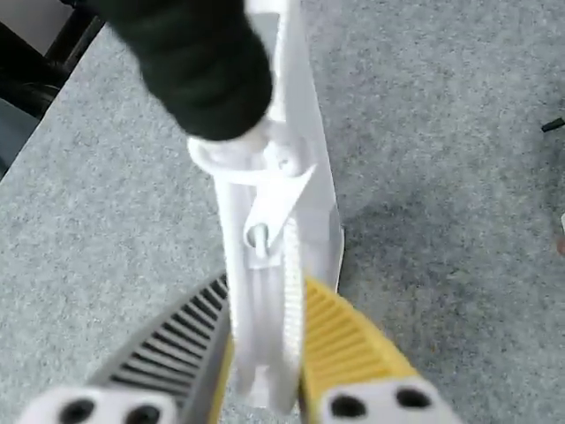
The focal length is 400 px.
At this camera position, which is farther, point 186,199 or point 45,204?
point 45,204

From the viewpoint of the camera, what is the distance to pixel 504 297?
256 mm

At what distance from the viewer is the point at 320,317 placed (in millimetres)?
107

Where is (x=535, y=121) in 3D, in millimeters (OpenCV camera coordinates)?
(186, -60, 285)

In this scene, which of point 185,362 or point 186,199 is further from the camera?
point 186,199

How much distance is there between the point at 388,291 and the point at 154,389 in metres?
0.227

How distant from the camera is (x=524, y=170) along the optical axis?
277mm

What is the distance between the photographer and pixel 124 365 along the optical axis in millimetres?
85

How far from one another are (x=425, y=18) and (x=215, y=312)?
1.096 feet

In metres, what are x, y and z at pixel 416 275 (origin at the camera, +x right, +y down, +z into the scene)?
(0.099, 0.047, 0.277)

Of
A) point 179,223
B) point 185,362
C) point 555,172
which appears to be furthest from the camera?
point 179,223

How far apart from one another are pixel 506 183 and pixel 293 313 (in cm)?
23.6

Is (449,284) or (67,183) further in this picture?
(67,183)

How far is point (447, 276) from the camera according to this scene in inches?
10.66

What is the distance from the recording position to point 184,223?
354mm

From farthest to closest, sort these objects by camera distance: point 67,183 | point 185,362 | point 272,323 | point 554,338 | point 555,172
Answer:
point 67,183 → point 555,172 → point 554,338 → point 272,323 → point 185,362

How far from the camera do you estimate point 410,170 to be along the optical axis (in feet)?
0.995

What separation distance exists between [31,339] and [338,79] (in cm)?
36.1

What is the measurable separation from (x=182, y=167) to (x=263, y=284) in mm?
284

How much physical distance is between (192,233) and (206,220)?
0.055ft

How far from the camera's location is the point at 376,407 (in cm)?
7.3

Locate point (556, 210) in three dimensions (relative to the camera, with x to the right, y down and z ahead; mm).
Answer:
(185, 3, 263)

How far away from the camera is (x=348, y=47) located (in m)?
0.358
